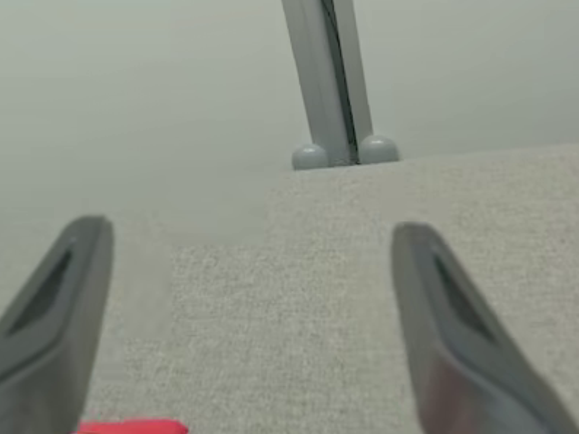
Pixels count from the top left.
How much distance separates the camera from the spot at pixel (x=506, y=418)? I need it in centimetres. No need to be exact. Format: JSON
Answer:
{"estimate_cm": 8}
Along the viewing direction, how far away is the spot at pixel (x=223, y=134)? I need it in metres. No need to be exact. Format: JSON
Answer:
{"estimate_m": 0.78}
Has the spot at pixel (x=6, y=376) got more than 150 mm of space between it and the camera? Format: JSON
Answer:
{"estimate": false}
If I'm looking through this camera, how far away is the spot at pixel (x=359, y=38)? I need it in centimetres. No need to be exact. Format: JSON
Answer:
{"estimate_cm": 70}
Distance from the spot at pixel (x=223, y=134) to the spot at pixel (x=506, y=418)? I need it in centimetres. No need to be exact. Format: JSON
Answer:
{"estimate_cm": 72}
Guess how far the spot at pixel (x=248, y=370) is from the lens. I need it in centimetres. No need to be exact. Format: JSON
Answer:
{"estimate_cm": 29}
